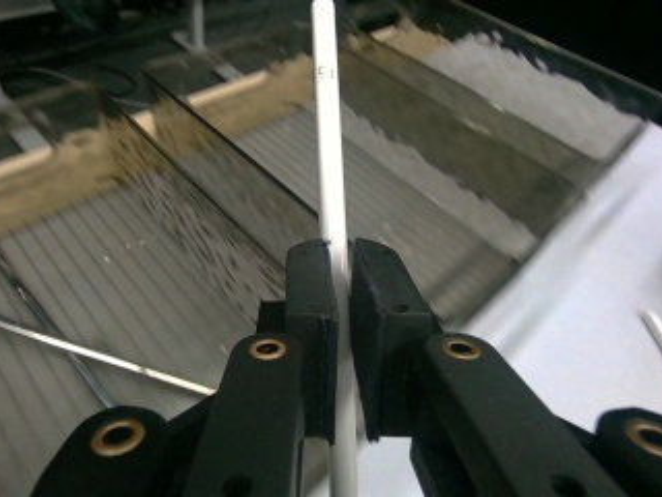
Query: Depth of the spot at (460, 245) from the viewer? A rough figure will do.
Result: Roughly 0.34 metres
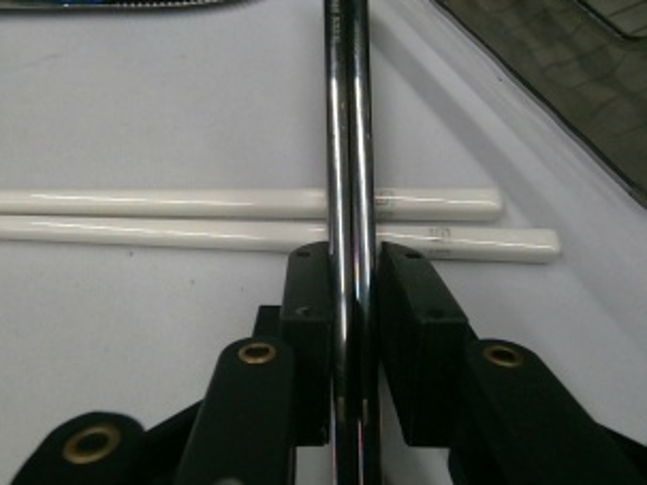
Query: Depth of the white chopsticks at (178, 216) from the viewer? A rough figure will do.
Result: Roughly 0.13 metres
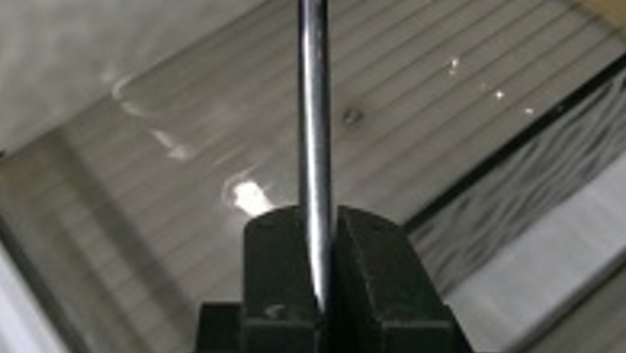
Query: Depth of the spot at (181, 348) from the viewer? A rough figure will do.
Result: Roughly 0.22 metres
